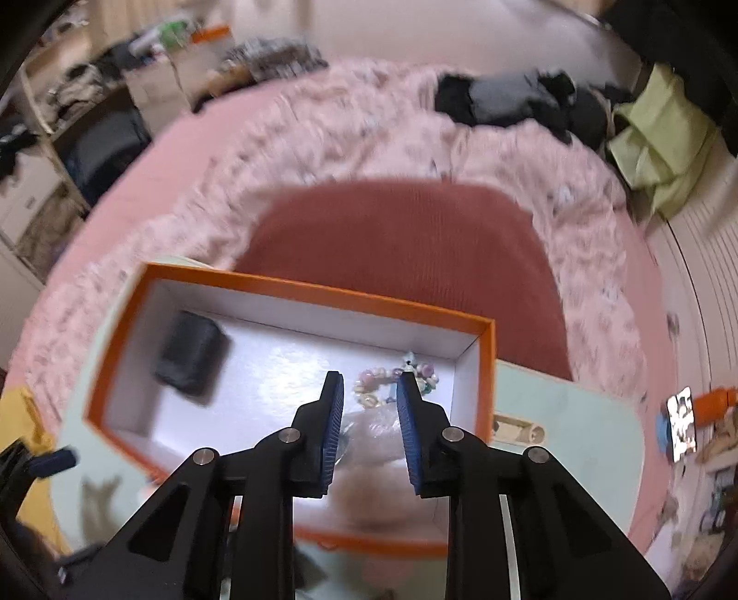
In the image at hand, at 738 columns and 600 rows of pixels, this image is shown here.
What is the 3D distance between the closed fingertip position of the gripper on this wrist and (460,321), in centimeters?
6.1

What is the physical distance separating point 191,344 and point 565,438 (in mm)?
294

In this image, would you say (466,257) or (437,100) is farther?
(437,100)

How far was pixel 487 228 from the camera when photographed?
0.244m

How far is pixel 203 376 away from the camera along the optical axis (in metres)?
0.177

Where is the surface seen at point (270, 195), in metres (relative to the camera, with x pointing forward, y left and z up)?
(0.452, 0.171, 0.202)

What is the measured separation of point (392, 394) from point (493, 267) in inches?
5.35

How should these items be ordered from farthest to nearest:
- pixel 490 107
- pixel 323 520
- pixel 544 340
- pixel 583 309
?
pixel 490 107, pixel 583 309, pixel 544 340, pixel 323 520

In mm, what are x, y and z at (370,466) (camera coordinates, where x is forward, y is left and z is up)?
(159, -2, -98)

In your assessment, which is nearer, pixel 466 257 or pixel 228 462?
pixel 228 462

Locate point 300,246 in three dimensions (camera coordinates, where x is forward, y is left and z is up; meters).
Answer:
(0.229, 0.056, 0.053)

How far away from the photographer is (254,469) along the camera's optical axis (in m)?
0.061

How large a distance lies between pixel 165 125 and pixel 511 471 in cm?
160.4

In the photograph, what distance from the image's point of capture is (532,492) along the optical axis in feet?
0.169

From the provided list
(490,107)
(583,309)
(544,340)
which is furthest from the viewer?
(490,107)

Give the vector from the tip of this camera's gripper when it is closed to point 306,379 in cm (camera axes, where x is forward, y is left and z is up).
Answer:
(6.2, 4.3, -1.2)

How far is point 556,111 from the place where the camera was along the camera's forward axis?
556 mm

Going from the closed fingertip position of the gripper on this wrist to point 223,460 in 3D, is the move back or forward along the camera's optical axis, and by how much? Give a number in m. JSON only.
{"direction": "back", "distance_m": 0.062}

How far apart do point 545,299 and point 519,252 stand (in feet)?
0.175

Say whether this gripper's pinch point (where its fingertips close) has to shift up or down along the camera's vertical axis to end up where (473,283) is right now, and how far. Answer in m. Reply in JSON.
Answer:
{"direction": "up", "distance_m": 0.058}

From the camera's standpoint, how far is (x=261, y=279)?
151 millimetres

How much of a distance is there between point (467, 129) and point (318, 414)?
0.621 m

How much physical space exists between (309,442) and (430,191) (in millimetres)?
256

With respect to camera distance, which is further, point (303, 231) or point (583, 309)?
point (583, 309)

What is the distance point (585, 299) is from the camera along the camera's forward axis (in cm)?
39.7

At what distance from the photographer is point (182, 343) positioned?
0.559ft

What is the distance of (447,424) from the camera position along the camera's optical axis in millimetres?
83
